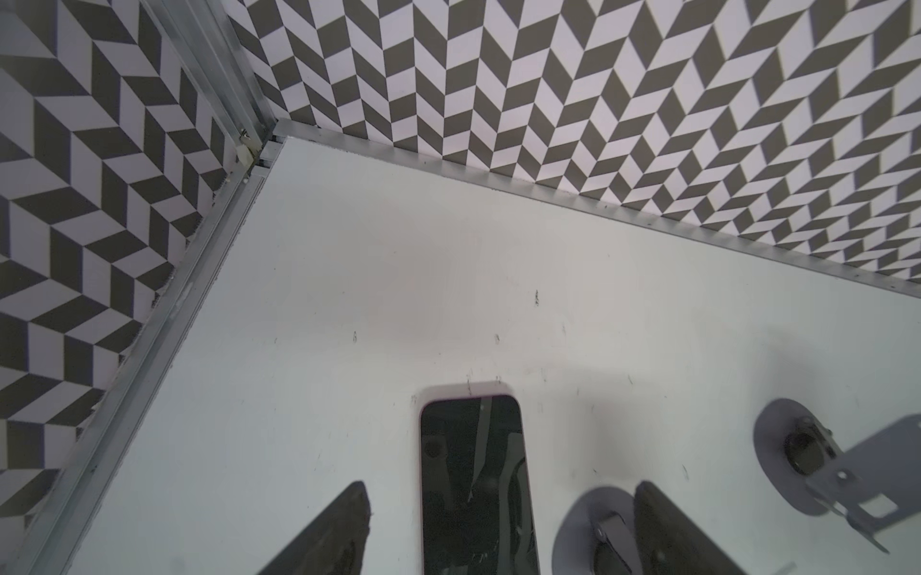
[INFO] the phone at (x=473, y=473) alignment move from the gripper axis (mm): 9 left / 112 down
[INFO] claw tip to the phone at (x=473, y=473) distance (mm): 144
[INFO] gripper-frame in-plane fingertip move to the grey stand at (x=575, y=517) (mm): 63 right / 142 down
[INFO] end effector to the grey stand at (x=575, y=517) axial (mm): 79
